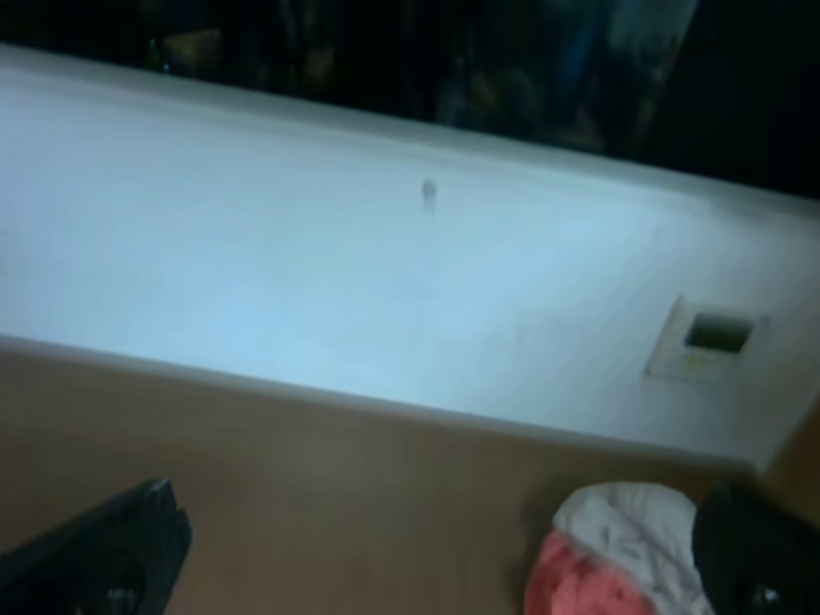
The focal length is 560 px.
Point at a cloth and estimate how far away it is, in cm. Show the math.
Pixel: (626, 520)
Edge pixels: (627, 571), (687, 499)
Size in pixels = √((687 − 627)² + (571 − 499)²) = 94 px
True size ≈ 9.7 cm
Depth = focal length × true size ÷ size in pixels = 560 × 9.7 ÷ 94 = 57.8 cm
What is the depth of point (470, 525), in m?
0.663
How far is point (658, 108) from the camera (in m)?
0.618
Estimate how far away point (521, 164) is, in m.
0.627
